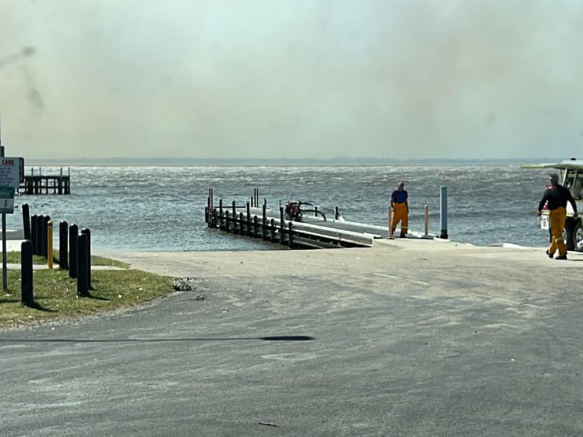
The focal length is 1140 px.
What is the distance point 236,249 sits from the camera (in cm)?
4314

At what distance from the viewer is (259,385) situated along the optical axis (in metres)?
9.45

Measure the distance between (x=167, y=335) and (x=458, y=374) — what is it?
3.67 metres

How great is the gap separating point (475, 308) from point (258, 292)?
3441mm

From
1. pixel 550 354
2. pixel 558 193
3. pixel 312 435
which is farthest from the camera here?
pixel 558 193

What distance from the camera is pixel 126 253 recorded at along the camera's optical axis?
25.9 m

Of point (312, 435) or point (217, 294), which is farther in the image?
point (217, 294)

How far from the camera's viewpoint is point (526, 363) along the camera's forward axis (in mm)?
10762

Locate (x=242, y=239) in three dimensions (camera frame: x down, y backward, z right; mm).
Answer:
(896, -48550, -2117)

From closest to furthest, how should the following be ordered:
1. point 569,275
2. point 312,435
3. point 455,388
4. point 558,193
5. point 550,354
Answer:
point 312,435, point 455,388, point 550,354, point 569,275, point 558,193

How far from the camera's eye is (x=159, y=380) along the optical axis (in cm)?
967

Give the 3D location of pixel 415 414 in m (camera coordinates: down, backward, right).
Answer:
(1.44, -8.38, 0.91)

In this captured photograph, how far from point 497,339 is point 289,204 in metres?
34.4

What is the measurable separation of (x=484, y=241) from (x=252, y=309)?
35.3 m

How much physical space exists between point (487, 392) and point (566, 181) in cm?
1802

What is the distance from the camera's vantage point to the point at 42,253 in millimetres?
23819

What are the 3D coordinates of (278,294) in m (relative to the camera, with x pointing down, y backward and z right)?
(1.11, -16.72, -0.19)

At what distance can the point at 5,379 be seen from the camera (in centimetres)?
959

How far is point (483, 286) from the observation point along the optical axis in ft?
58.8

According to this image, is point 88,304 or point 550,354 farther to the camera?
point 88,304

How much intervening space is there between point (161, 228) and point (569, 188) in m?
33.8

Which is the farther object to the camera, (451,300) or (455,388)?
(451,300)

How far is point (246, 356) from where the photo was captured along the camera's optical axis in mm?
10945
